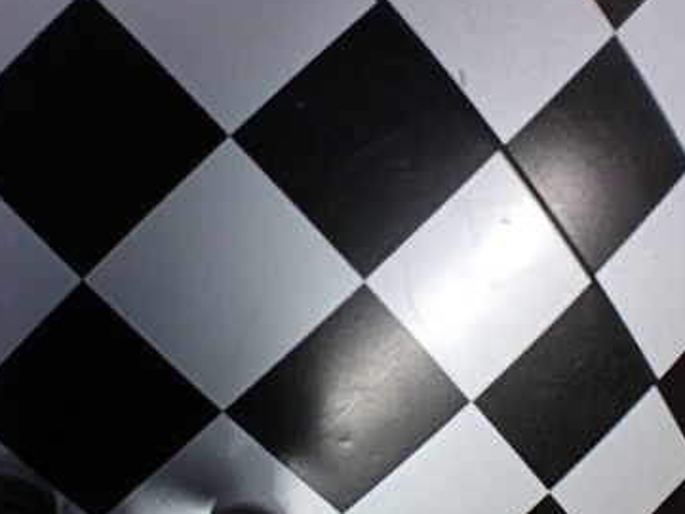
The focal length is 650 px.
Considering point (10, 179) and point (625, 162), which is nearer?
point (10, 179)

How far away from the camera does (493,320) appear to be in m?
0.112

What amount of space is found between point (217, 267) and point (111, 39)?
3.8 centimetres

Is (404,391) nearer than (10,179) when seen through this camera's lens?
No

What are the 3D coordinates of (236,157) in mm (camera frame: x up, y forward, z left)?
(15, 96, 16)

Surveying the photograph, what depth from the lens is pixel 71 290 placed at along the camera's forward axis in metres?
0.093

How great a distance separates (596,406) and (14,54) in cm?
12.3

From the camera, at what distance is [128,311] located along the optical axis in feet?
0.316

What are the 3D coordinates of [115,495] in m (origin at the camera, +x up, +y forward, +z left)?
(-0.041, 0.102, 0.038)

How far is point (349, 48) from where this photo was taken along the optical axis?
97 mm

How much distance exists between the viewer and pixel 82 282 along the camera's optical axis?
0.307 ft

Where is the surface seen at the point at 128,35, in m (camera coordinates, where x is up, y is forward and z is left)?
(0.033, 0.088, 0.031)

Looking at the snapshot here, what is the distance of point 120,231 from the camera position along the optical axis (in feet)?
0.307

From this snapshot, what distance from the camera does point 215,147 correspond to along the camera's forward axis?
0.311 feet

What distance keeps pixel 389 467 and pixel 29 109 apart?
0.281 feet

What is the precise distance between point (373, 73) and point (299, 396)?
54mm

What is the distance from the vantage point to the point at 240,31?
0.092 metres

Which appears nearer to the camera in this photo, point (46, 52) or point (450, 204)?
point (46, 52)

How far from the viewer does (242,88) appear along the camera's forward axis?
9.4cm

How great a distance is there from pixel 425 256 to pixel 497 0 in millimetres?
44

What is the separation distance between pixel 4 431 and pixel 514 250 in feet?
0.302
